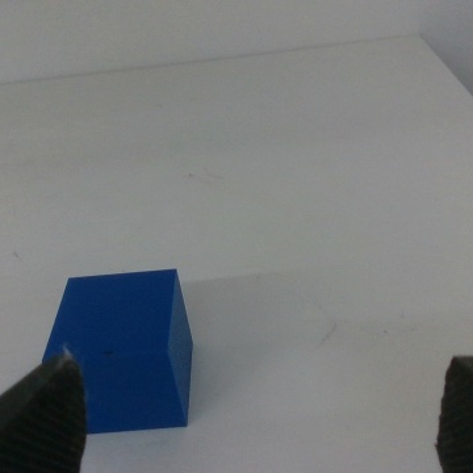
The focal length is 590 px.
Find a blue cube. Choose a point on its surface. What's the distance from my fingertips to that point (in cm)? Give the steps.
Where the fingertips would meet: pixel (265, 393), depth ~ 11.9 cm
Blue cube: pixel (120, 329), depth ~ 25.0 cm
Forward = object depth - fingertip depth = 25.0 - 11.9 = 13.1 cm
Right of the fingertips ~ -5.4 cm
Down from the fingertips ~ 0.8 cm
Straight-line distance = sqrt(forward**2 + right**2 + down**2) = sqrt(13.1**2 + (-5.4)**2 + 0.8**2) = 14.2 cm
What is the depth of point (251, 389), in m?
0.282
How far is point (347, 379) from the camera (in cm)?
28.1
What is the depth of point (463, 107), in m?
0.481
